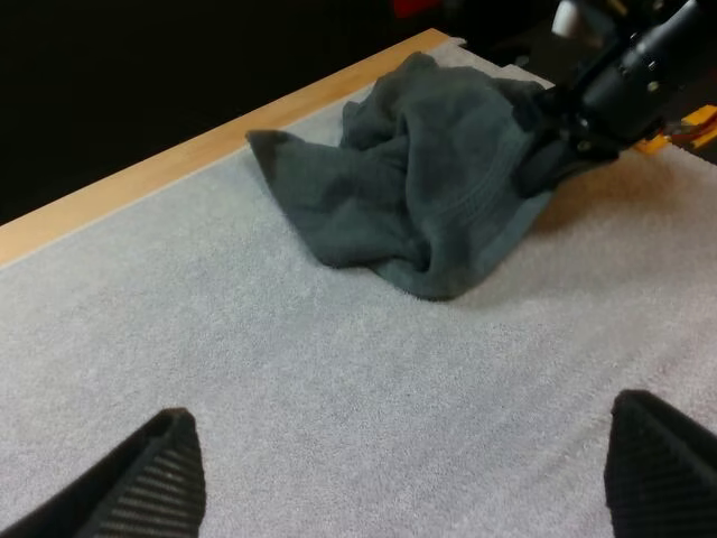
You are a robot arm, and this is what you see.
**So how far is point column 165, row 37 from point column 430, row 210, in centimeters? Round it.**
around 41 centimeters

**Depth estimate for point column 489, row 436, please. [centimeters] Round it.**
around 46 centimeters

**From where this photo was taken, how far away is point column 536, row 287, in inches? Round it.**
around 21 inches

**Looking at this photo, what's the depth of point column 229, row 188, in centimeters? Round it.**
around 63 centimeters

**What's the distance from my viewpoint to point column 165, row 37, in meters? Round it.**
around 0.77 meters

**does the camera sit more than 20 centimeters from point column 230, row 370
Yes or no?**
yes

